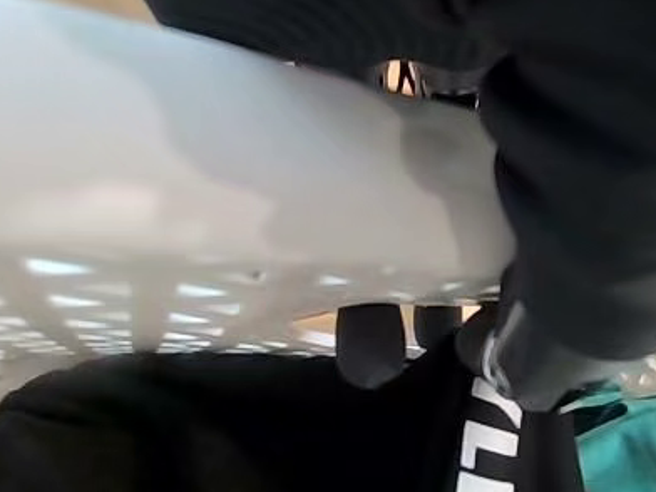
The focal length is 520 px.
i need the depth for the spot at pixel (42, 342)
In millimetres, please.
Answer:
156 mm.
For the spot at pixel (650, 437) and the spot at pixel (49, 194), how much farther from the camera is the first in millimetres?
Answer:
108 mm.
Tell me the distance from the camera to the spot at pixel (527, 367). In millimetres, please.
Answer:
87 mm.
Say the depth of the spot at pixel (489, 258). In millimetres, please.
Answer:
83 mm.
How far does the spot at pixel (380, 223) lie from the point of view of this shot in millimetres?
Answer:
76 mm.
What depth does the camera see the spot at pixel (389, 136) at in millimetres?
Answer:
74 mm.
